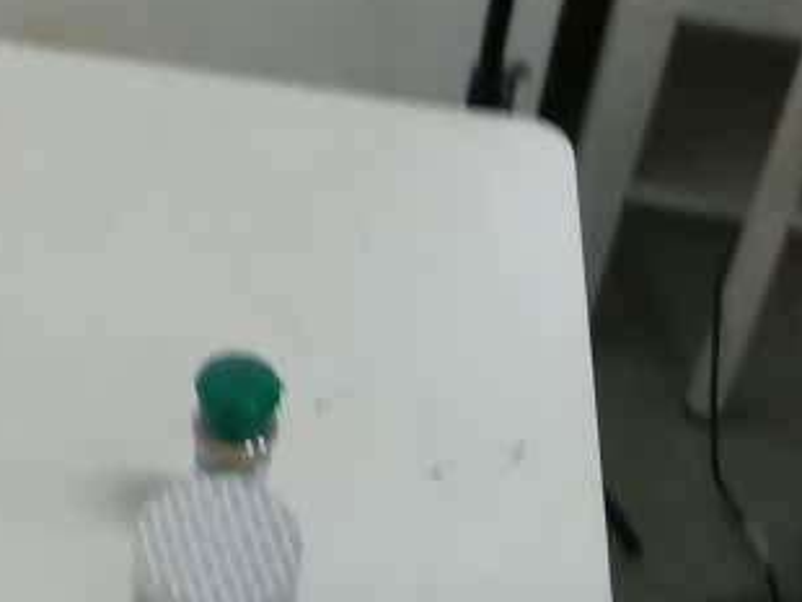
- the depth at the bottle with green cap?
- approx. 671 mm
